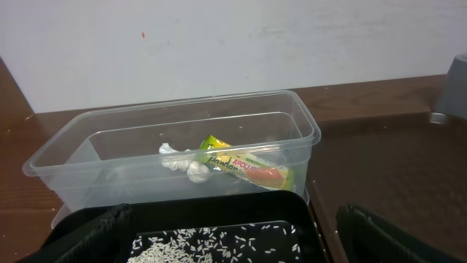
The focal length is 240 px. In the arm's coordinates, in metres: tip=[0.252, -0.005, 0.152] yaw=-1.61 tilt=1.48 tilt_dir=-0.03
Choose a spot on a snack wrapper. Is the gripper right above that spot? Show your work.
Snack wrapper: at (257, 170)
Spot straight below the gripper: below the image
Offset right in the image ≈ 0.018 m
Offset up in the image ≈ 0.131 m
Image right, in the arm's axes = (cos(yaw), sin(yaw)) = (cos(-1.61), sin(-1.61)) = (-0.039, -0.999)
Image up, in the arm's axes = (-sin(yaw), cos(yaw)) = (0.999, -0.039)
Move = offset right × image right + offset up × image up = 0.018 × (-0.039, -0.999) + 0.131 × (0.999, -0.039) = (0.130, -0.023) m
Target = tip + move = (0.252, -0.005) + (0.130, -0.023) = (0.382, -0.028) m
Length of the move = √(0.130² + (-0.023)²) = 0.132 m
Lined up (within 0.02 m)? 0.132 ≥ 0.02, so no
